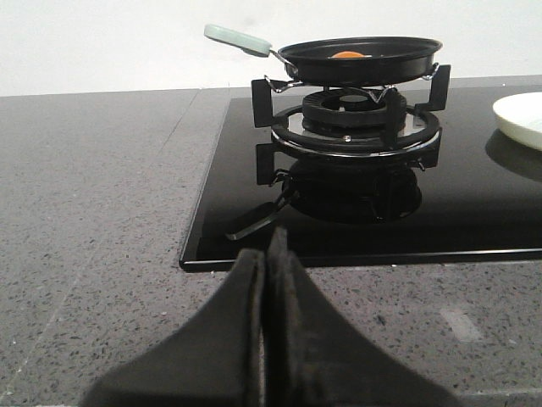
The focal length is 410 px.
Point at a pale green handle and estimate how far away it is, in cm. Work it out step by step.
Pixel: (252, 46)
Edges: (205, 29), (270, 51)
Apparent size = √((270 − 205)² + (51 − 29)²) = 69 px
True size ≈ 6.2 cm
Distance from the camera = focal length × true size ÷ apparent size = 410 × 6.2 ÷ 69 = 36.8 cm
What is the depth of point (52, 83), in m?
0.70
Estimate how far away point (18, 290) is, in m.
0.24
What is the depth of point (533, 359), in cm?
18.1
